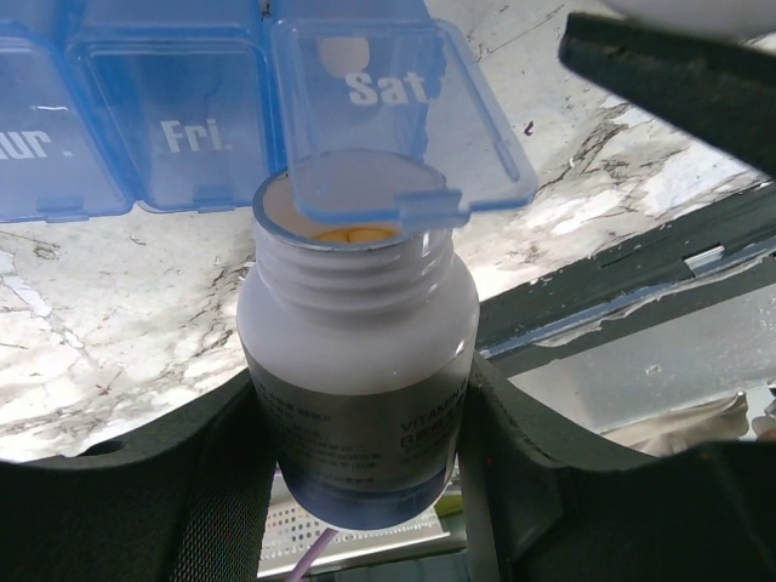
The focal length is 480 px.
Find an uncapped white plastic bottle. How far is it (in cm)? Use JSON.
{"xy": [358, 352], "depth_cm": 8.3}
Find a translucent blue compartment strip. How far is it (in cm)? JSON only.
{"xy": [158, 133], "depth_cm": 8.1}
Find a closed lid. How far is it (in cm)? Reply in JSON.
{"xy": [182, 133], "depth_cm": 8.2}
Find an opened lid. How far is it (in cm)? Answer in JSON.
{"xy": [388, 109], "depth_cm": 7.6}
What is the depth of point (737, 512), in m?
0.033
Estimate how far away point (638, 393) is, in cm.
49.3
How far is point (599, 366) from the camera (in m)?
0.361
